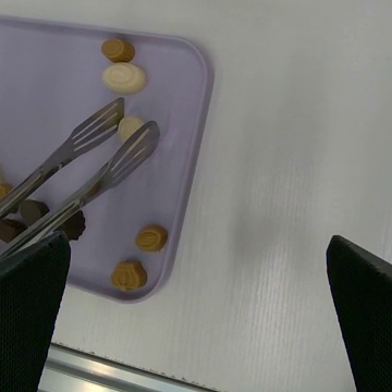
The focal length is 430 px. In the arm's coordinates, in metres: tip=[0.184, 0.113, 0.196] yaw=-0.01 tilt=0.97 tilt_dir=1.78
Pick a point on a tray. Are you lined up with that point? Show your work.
Tray: pixel (40, 61)
Going straight down, the gripper lands at: (273, 229)
Error right in the picture: about -0.211 m
Error up in the picture: about 0.150 m
Picture right, in the arm's axes = (cos(yaw), sin(yaw)) = (cos(-0.01), sin(-0.01)) = (1.000, -0.010)
Picture up, in the arm's axes = (-sin(yaw), cos(yaw)) = (0.010, 1.000)
Move = error right * picture right + error up * picture up = -0.211 * (1.000, -0.010) + 0.150 * (0.010, 1.000) = (-0.209, 0.152) m
Target = tip + move = (0.184, 0.113) + (-0.209, 0.152) = (-0.025, 0.265) m
Length of the move = sqrt((-0.209)^2 + 0.152^2) = 0.258 m
Lined up (within 0.02 m)? 0.258 >= 0.02, so no
